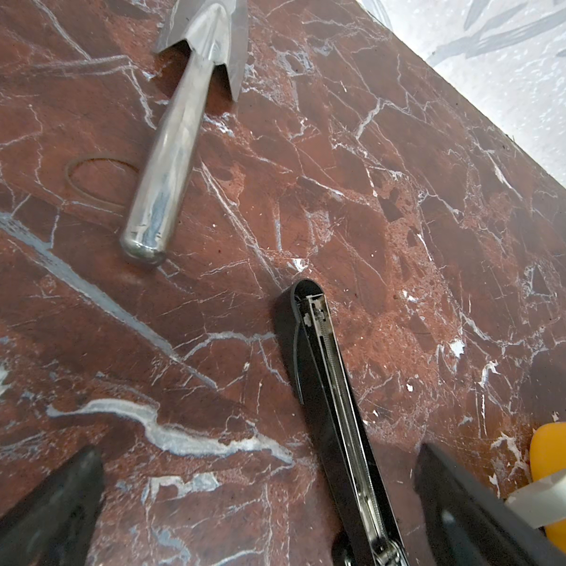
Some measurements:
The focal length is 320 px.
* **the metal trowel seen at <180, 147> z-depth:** 17.2 cm
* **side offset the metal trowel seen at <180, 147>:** Left: 4.0 cm
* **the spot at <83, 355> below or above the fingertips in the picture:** Above
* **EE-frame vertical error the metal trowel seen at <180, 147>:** Up: 7.1 cm
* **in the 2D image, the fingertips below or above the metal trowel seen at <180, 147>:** Below
